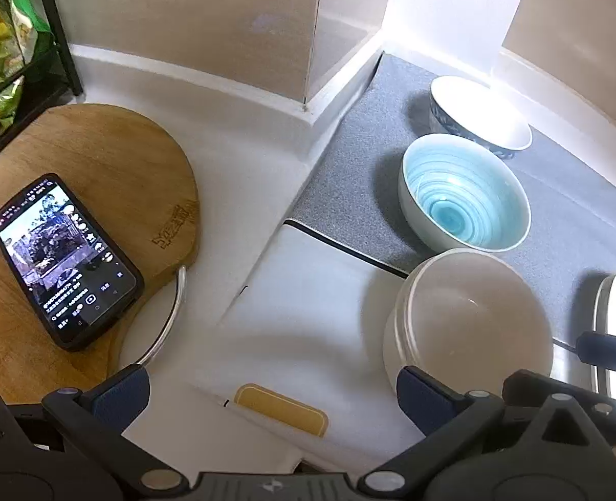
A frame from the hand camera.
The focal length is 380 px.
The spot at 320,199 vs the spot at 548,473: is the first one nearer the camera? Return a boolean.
false

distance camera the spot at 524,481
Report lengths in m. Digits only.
0.052

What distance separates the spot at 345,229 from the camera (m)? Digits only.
0.309

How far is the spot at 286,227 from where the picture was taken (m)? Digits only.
0.301

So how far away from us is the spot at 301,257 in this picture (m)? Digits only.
0.290

